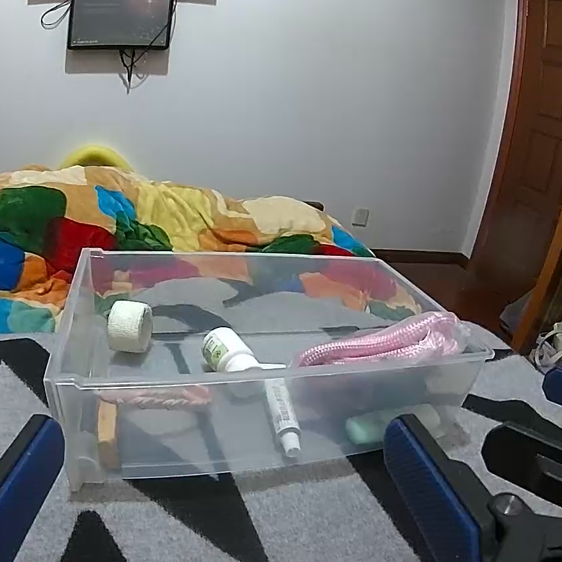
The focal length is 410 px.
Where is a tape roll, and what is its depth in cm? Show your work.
Position in the image: (129, 326)
Opposite edges: (129, 300), (129, 353)
Size in pixels = 353 - 300 = 53 px
Actual size ≈ 3.9 cm
Distance from the camera = focal length × actual size / size in pixels = 410 × 3.9 / 53 = 30.2 cm
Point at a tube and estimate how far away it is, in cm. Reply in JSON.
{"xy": [283, 415], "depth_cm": 19.6}
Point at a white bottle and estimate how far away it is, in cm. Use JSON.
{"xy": [225, 349], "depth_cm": 27.6}
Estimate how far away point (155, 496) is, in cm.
19.5
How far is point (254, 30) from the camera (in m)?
1.41
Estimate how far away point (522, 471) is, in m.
0.10
